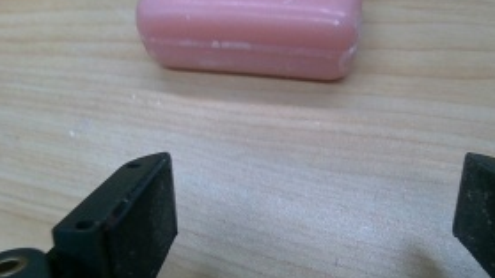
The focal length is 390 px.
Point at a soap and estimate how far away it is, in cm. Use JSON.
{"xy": [254, 6], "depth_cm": 12.8}
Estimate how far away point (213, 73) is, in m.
0.15
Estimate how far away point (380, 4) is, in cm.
17.0
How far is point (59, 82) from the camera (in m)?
0.15
